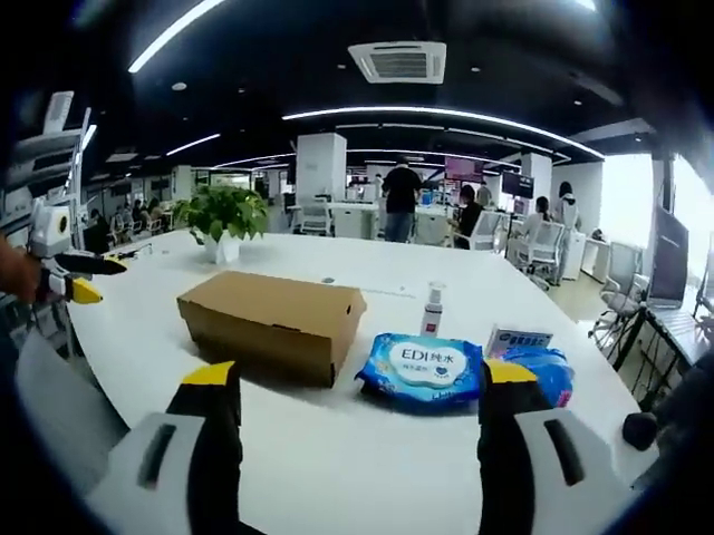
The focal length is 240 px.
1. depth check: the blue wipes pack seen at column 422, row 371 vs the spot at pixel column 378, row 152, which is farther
The spot at pixel column 378, row 152
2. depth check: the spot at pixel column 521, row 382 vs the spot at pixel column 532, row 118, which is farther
The spot at pixel column 532, row 118
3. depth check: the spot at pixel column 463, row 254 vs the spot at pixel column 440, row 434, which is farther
The spot at pixel column 463, row 254
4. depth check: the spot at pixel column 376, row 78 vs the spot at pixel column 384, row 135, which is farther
The spot at pixel column 384, row 135
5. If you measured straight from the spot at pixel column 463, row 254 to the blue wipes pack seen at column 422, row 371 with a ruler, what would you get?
Around 0.86 metres
